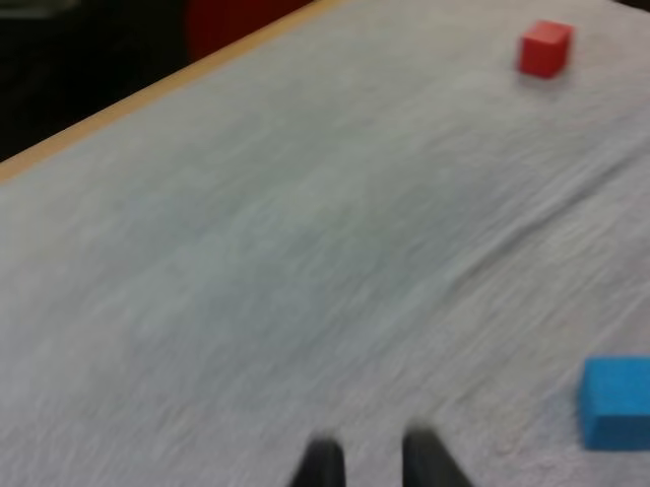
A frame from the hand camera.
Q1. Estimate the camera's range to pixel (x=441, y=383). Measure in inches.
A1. Approx. 16.4 in

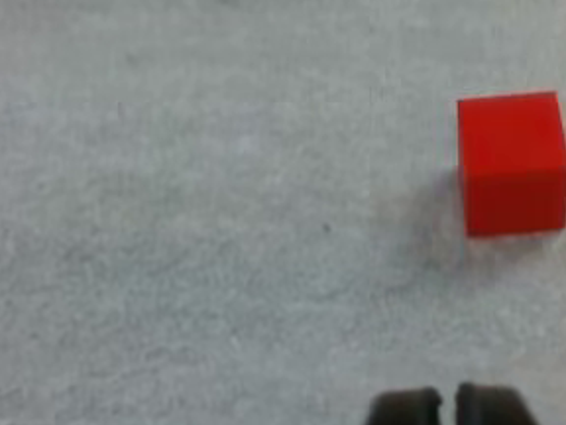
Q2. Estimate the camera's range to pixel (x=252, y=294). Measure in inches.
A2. Approx. 17.7 in

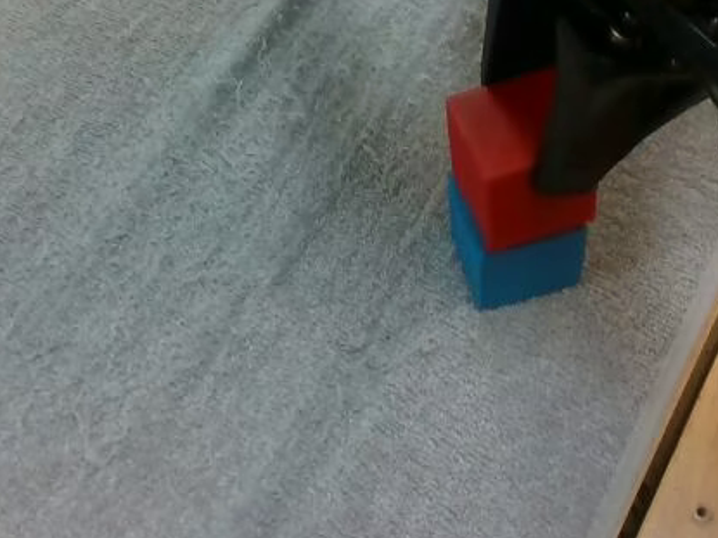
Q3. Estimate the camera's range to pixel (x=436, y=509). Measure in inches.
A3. Approx. 14.3 in

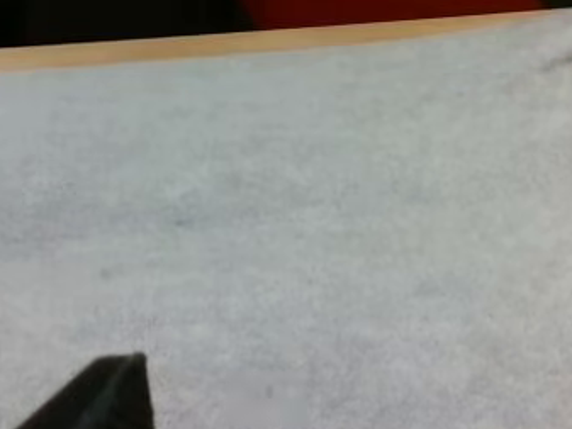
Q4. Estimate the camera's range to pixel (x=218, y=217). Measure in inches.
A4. Approx. 23.3 in

